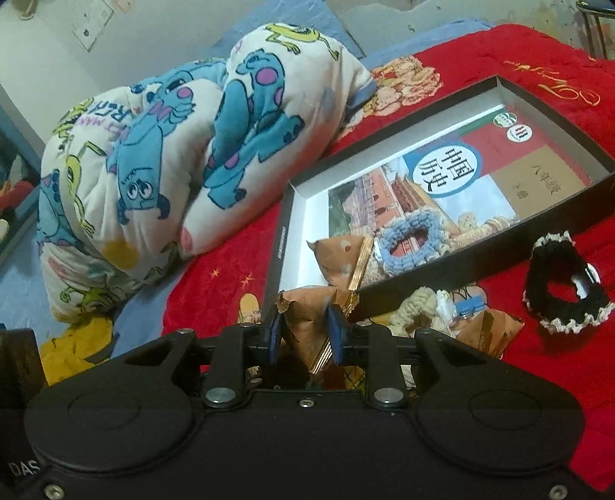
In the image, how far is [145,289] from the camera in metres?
0.64

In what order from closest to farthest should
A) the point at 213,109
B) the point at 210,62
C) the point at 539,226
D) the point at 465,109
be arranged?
1. the point at 539,226
2. the point at 465,109
3. the point at 213,109
4. the point at 210,62

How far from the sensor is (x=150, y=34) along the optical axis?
868mm

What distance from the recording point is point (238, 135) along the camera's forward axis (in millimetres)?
406

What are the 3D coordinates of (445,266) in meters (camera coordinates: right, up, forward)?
(0.089, -0.016, 0.166)

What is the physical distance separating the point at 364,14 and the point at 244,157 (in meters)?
0.85

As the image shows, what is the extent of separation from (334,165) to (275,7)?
0.91 m

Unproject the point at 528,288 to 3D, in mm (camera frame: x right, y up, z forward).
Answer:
(141, -30, 139)

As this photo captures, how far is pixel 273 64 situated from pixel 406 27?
2.570 feet

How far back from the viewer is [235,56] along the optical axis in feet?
1.49

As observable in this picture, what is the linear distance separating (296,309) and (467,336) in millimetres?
91

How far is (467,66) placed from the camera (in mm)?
355

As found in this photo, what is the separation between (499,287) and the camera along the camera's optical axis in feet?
0.52

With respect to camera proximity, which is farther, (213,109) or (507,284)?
(213,109)

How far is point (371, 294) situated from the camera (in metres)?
0.19

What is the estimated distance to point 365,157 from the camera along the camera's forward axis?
337 mm

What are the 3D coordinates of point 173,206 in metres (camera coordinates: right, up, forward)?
(-0.230, 0.060, 0.457)

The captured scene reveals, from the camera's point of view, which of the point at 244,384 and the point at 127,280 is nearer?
the point at 244,384

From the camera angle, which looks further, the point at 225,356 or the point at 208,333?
the point at 208,333

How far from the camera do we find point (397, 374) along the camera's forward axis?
6.4cm

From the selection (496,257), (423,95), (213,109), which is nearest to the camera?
(496,257)

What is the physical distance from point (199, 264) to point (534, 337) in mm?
479

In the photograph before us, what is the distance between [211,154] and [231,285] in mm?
219
